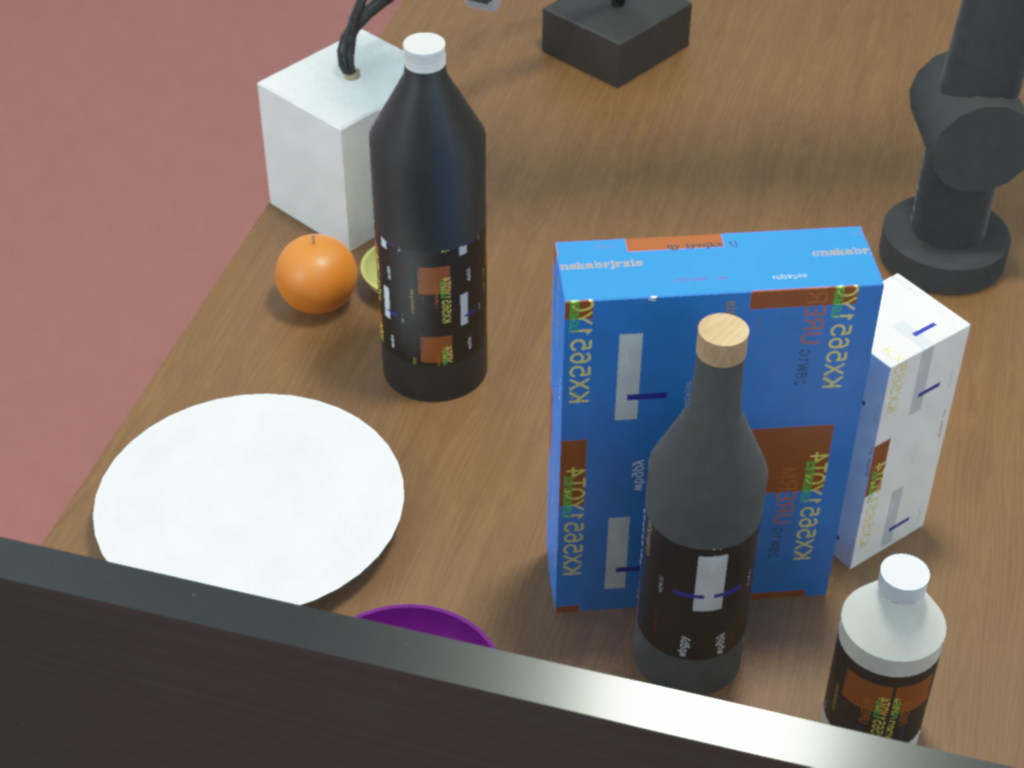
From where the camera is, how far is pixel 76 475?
2.22 m

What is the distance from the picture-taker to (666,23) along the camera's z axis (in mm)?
1783

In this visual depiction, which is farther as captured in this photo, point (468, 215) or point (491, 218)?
point (491, 218)

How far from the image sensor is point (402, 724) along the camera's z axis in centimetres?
67.3

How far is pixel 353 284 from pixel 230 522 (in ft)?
0.88

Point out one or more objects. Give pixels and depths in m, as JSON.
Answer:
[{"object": "bottle", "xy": [430, 230], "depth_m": 1.303}]

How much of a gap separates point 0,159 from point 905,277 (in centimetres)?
170.1

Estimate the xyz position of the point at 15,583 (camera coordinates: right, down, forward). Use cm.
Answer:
(-19.7, 7.9, 68.5)

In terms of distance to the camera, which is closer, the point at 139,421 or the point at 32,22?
the point at 139,421

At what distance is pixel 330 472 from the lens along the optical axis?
4.434ft

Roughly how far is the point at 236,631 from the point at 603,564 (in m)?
0.58

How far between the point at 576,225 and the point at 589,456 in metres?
0.49

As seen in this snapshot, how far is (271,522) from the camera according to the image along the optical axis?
4.309ft

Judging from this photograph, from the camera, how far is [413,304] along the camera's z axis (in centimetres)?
135.3

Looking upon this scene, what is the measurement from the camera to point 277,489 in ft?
4.39

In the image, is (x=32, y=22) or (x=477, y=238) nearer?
(x=477, y=238)

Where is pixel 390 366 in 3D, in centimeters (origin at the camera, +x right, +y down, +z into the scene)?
(-10.0, -1.4, 141.8)

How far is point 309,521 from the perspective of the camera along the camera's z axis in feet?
4.31
